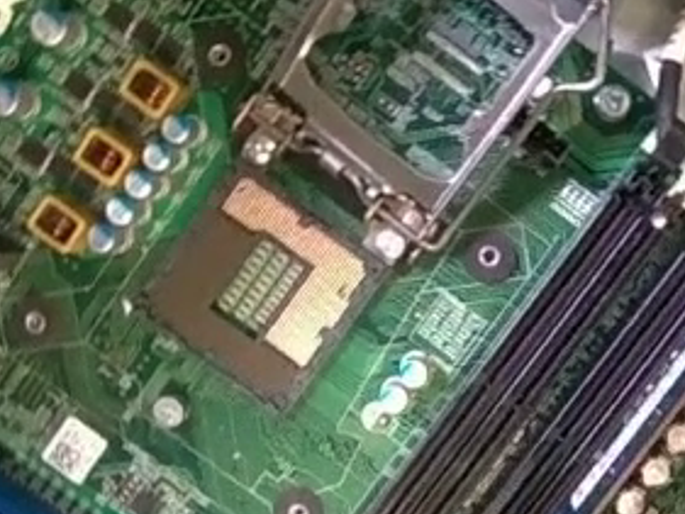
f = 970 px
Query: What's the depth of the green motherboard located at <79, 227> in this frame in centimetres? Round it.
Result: 23 centimetres
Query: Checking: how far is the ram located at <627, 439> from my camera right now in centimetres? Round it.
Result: 19 centimetres
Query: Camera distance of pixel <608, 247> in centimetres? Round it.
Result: 21 centimetres
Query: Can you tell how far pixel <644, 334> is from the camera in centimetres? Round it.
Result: 21 centimetres
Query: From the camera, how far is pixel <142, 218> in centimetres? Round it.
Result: 23 centimetres
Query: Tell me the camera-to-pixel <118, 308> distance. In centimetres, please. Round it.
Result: 23 centimetres
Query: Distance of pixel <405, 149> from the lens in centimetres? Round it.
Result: 22 centimetres
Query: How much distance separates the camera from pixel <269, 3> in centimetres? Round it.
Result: 22 centimetres
